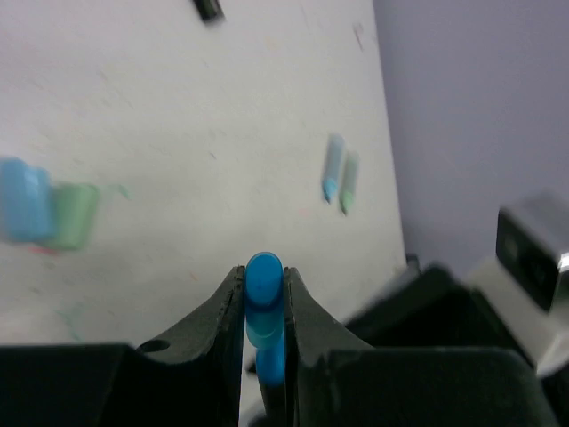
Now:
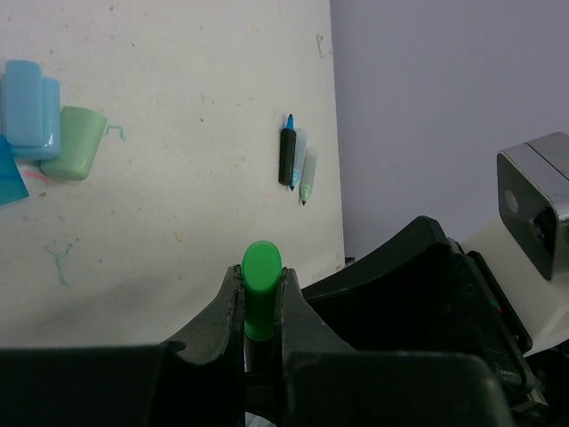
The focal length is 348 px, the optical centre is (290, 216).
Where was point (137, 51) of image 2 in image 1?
[134, 108]
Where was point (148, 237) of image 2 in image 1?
[160, 282]
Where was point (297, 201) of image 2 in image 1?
[336, 210]
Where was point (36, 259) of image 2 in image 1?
[47, 322]
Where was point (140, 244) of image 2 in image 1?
[152, 290]
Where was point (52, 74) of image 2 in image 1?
[48, 154]
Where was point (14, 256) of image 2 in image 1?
[26, 323]
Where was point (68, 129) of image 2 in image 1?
[61, 206]
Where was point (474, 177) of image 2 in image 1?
[556, 162]
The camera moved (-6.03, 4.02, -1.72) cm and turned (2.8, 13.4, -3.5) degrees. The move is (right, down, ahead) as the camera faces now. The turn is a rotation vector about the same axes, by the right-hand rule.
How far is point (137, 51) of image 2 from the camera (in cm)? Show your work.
In image 1: (134, 108)
Lens distortion: small
Corrected for the turn = (134, 108) rotated by (-2.8, -13.4, 3.5) degrees = (34, 99)
Shift in x = 34 − 137 = -103 px
Pixels from centre = 34 − 290 = -256 px
Depth = (focal length × move right − pixels from centre × move ahead) ÷ shift = (348 × (-6.03) − (-256) × (-1.72)) ÷ (-103) = (-2098.44 − 440.32) ÷ (-103) = -2538.76 ÷ (-103) = 24.6 cm
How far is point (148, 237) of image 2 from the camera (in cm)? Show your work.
In image 1: (160, 282)
Lens distortion: small
Corrected for the turn = (160, 282) rotated by (-2.8, -13.4, 3.5) degrees = (49, 298)
Shift in x = 49 − 148 = -99 px
Pixels from centre = 49 − 290 = -241 px
Depth = (focal length × move right − pixels from centre × move ahead) ÷ shift = (348 × (-6.03) − (-241) × (-1.72)) ÷ (-99) = (-2098.44 − 414.52) ÷ (-99) = -2512.96 ÷ (-99) = 25.4 cm
